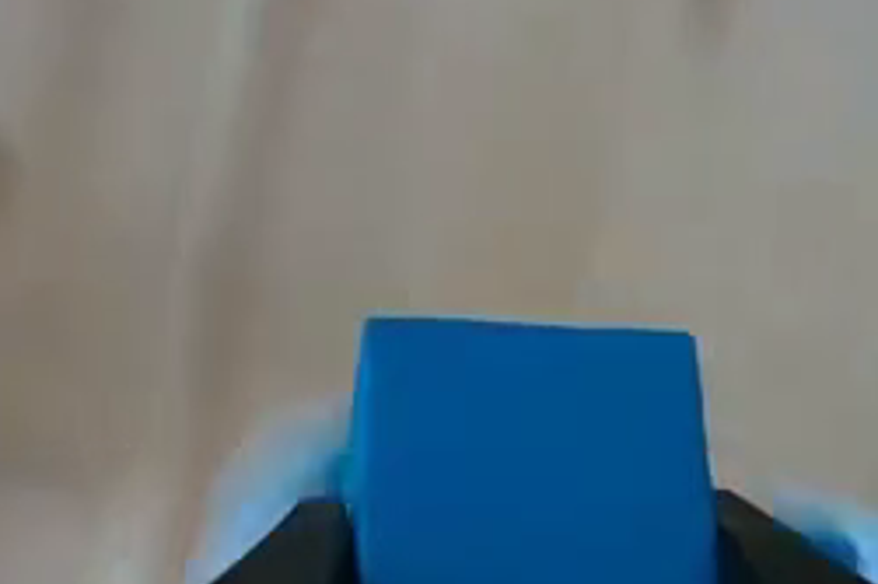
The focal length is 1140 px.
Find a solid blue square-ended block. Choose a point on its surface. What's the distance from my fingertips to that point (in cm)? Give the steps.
Where the fingertips would meet: pixel (522, 558), depth ≈ 11.0 cm
Solid blue square-ended block: pixel (529, 484), depth ≈ 9.6 cm
Forward = object depth − fingertip depth = 9.6 − 11.0 = -1.4 cm
Right of the fingertips ≈ -0.1 cm
Down from the fingertips ≈ -0.9 cm
Distance = √(forward² + right² + down²) = √((-1.4)² + (-0.1)² + (-0.9)²) = 1.7 cm
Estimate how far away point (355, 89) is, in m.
0.262
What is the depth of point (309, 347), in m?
0.263
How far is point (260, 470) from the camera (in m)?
0.263
